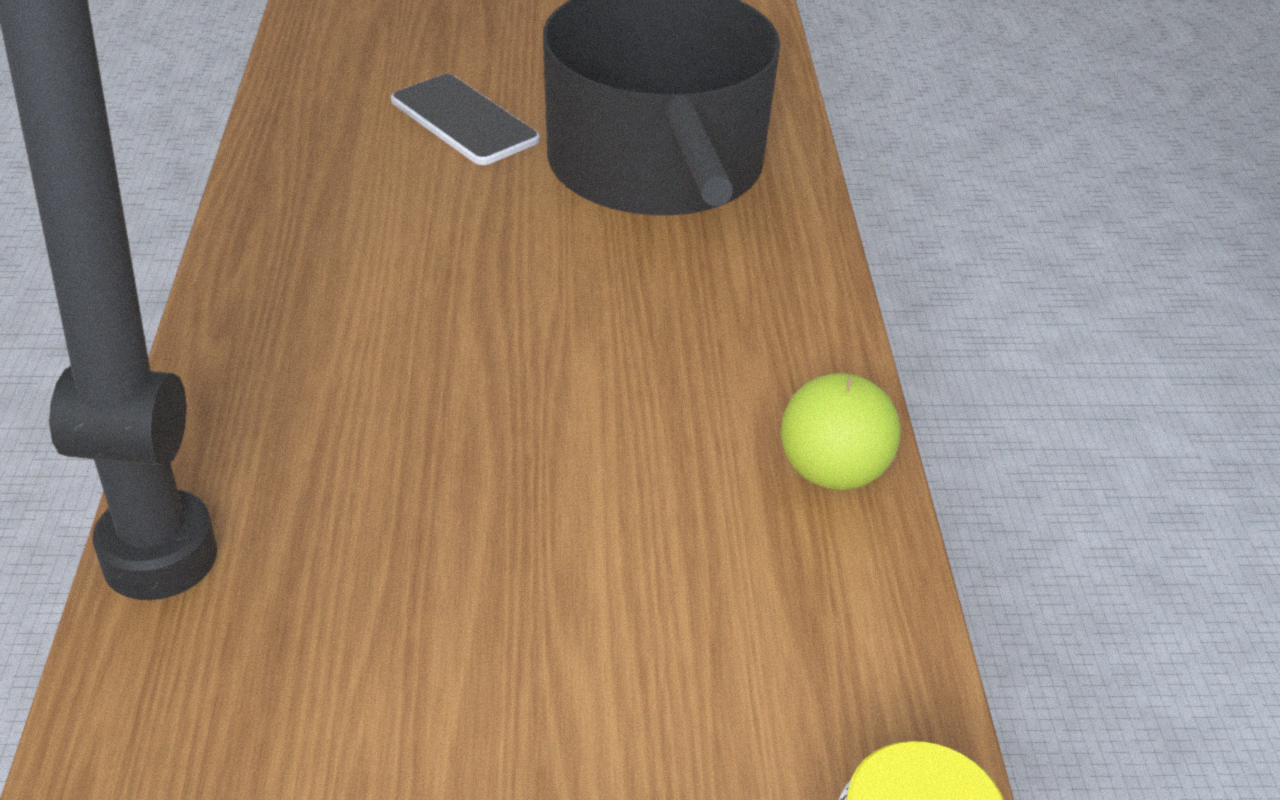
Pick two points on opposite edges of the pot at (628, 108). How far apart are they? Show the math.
Actual size ≈ 18.8 cm
Endpoints: (545, 108), (770, 108)
Size in pixels = 770 - 545 = 225 px
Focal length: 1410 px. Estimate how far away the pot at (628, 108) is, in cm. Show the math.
Distance = focal length · actual size / size in pixels = 1410 · 18.8 / 225 = 117.8 cm
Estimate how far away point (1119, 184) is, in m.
2.497
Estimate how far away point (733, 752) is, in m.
0.796
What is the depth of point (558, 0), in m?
1.478
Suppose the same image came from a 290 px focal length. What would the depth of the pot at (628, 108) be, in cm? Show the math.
Distance = focal length · actual size / size in pixels = 290 · 18.8 / 225 = 24.2 cm
